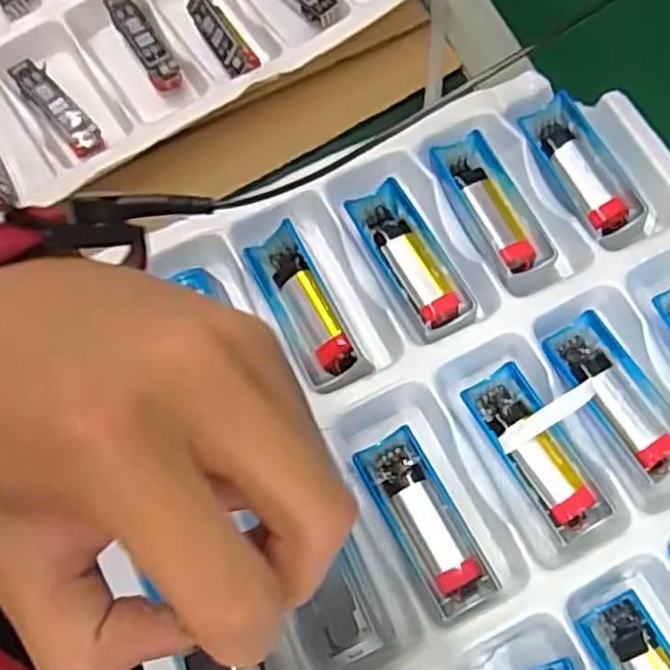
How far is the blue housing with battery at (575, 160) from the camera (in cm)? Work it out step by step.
Edges: (535, 111), (628, 242)
Physical size ~ 7.9 cm
Size in pixels = sqrt((628 - 535)**2 + (242 - 111)**2) = 161 px
Focal length ~ 700 px
Distance from the camera = focal length * physical size / size in pixels = 700 * 7.9 / 161 = 34.3 cm
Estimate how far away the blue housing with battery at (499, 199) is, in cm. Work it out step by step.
Edges: (448, 144), (530, 276)
Physical size ~ 7.4 cm
Size in pixels = sqrt((530 - 448)**2 + (276 - 144)**2) = 155 px
Distance from the camera = focal length * physical size / size in pixels = 700 * 7.4 / 155 = 33.4 cm
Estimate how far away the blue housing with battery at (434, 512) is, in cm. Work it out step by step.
Edges: (379, 440), (475, 608)
Physical size ~ 8.2 cm
Size in pixels = sqrt((475 - 379)**2 + (608 - 440)**2) = 193 px
Distance from the camera = focal length * physical size / size in pixels = 700 * 8.2 / 193 = 29.7 cm
